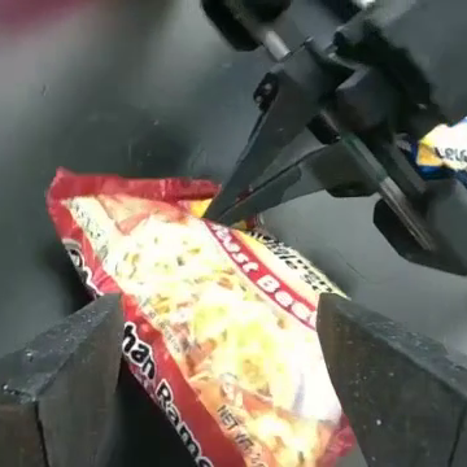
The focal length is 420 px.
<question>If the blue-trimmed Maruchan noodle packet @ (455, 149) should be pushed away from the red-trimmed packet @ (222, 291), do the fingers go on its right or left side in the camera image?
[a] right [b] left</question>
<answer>[b]</answer>
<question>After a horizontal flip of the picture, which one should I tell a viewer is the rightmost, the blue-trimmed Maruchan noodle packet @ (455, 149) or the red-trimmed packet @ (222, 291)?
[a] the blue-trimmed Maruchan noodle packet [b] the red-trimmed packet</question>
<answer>[b]</answer>
